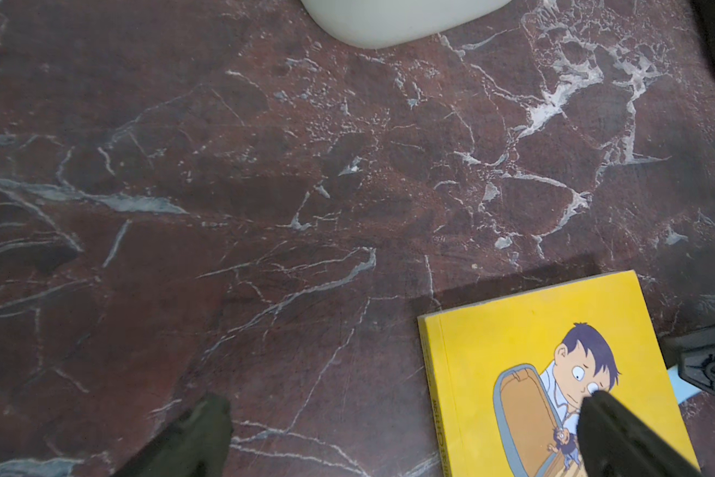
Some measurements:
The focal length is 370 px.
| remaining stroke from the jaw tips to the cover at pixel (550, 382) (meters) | 0.08 |
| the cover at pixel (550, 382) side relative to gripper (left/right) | right |
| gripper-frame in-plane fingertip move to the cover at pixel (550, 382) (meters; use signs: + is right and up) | [0.08, -0.09] |
